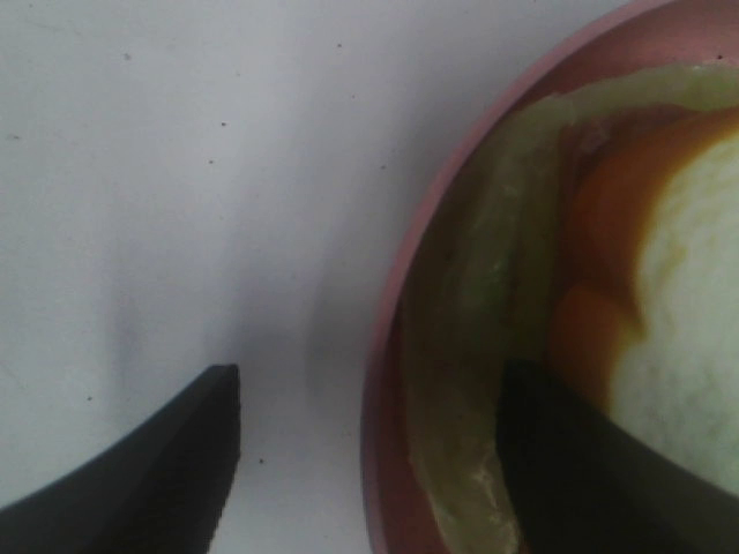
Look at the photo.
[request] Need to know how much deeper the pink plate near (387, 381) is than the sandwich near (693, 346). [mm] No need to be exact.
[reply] The pink plate near (387, 381) is 26 mm farther back.
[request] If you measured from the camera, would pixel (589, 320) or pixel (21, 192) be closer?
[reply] The nearer one is pixel (589, 320).
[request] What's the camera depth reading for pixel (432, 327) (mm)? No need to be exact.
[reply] Pixel (432, 327) sits about 130 mm away.
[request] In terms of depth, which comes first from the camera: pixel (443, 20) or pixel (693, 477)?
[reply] Pixel (693, 477) is closer.
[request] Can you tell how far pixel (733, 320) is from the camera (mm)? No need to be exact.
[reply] Its depth is about 109 mm.
